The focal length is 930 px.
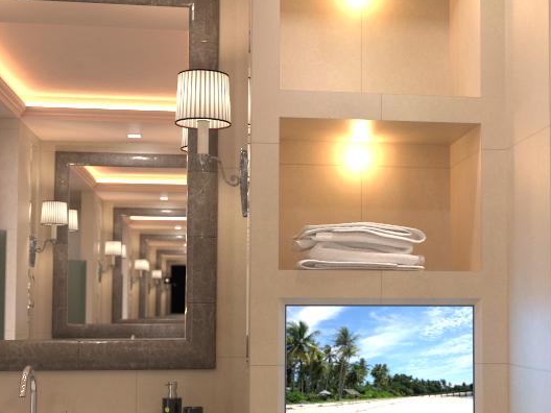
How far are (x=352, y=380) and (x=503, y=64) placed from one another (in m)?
1.05

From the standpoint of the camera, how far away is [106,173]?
314 cm

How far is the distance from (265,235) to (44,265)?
0.84 meters

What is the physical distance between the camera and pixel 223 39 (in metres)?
3.23

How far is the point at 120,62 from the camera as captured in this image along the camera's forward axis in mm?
3182

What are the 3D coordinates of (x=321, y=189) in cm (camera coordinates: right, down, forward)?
(15, -6, 308)

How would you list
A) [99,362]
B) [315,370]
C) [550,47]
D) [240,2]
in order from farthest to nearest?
[240,2] > [99,362] > [315,370] > [550,47]

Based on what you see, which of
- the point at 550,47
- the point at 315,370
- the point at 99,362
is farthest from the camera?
the point at 99,362

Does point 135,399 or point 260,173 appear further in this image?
point 135,399

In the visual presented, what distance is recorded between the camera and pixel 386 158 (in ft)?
10.2

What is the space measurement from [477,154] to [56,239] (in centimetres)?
139

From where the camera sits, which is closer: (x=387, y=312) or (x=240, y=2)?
(x=387, y=312)

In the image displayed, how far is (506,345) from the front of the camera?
2679mm

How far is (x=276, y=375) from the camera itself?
2628 millimetres

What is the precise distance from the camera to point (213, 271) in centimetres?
311

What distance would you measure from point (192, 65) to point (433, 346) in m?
1.26

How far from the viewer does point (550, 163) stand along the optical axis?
2.36 meters

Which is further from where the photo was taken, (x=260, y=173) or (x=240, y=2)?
(x=240, y=2)

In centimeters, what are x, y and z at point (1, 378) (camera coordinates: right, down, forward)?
(-88, 56, 306)

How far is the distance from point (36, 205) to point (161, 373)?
2.25 ft

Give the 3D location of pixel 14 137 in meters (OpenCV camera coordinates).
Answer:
(-0.85, -0.22, 3.13)

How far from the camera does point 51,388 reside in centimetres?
307

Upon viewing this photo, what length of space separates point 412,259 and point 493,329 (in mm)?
316
